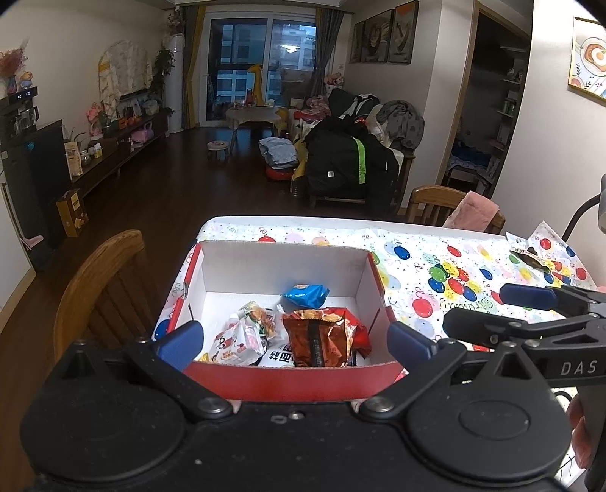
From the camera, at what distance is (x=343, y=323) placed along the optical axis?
0.337 metres

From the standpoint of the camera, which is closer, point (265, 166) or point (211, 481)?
point (211, 481)

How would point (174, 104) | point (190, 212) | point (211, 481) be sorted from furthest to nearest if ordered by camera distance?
point (174, 104), point (190, 212), point (211, 481)

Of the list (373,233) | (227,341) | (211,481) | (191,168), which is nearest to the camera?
(211,481)

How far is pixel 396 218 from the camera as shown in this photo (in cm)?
226.0

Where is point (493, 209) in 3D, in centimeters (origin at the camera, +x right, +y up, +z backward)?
(78.3, 19.5, -92.5)

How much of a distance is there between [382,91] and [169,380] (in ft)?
10.692

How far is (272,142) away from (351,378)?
102.26 inches

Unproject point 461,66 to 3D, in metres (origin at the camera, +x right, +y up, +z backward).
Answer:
(1.297, 1.517, -1.573)

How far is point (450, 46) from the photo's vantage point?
4.861 ft

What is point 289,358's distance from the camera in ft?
1.124

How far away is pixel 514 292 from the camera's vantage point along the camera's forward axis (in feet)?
0.606

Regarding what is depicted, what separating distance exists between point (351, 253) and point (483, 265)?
0.452 m

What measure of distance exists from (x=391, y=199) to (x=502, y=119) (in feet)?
7.058

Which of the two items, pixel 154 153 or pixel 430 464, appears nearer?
pixel 430 464

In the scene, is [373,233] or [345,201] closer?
[373,233]

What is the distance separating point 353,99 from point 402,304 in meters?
3.074

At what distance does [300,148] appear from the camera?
2411mm

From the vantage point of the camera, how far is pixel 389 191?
78.80 inches

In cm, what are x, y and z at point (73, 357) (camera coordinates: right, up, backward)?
(-7.5, -3.3, -6.8)

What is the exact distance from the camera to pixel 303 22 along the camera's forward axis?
3402mm

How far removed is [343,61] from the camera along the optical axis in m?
3.797

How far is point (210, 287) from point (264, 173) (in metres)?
2.443
